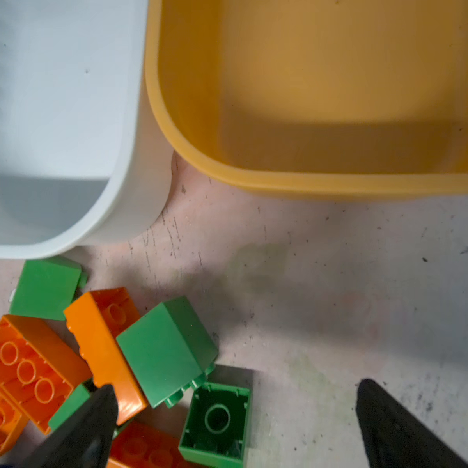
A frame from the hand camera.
**Question:** If some code reports x(the orange lego at (36, 367)) < x(the green brick at (166, 345)) for this photo, which way across the image, right or left, does its x-axis run?
**Answer:** right

**Question:** To narrow the gap between the green brick at (166, 345) and the orange lego at (36, 367) by nudging only the orange lego at (36, 367), which side of the orange lego at (36, 367) do you touch, right or left, in the camera's view?
**Answer:** left

